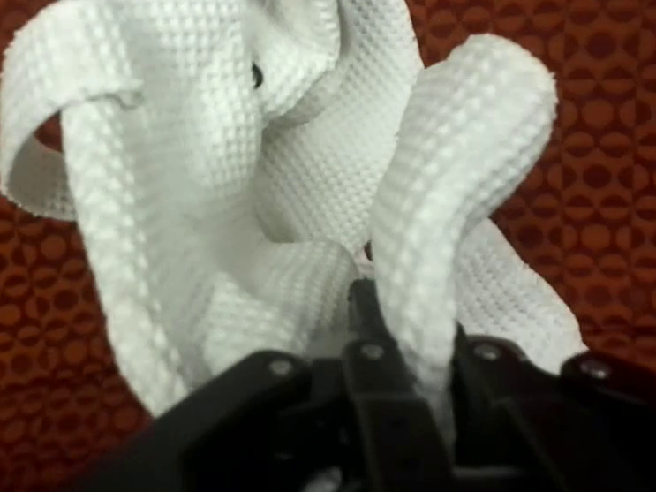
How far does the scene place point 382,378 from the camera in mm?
119

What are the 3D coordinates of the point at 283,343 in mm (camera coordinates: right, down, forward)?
(-10, 22, 147)

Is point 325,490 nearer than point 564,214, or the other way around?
point 325,490

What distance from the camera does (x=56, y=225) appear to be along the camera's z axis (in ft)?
1.019

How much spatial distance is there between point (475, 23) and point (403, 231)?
0.635ft

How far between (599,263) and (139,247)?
0.259 meters

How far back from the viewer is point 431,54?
30.8 centimetres

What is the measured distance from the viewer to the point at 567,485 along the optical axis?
3.45 inches

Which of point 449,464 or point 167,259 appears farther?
point 167,259

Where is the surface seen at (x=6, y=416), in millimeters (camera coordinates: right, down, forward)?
(-173, 92, 337)

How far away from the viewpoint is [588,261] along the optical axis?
12.95 inches

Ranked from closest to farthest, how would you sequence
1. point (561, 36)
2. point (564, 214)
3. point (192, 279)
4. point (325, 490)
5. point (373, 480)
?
1. point (373, 480)
2. point (325, 490)
3. point (192, 279)
4. point (561, 36)
5. point (564, 214)

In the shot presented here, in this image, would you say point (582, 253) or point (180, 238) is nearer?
point (180, 238)

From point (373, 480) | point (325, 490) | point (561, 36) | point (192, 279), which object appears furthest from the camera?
point (561, 36)

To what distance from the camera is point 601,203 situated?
320mm

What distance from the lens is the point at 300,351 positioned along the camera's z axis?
14.7 cm

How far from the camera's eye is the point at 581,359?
0.129 metres

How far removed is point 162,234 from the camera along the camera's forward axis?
0.472ft

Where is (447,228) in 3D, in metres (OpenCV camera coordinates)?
(0.025, -0.004, 0.142)

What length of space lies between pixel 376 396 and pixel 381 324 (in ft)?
0.122

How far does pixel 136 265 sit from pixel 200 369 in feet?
0.091

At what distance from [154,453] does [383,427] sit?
0.034 m
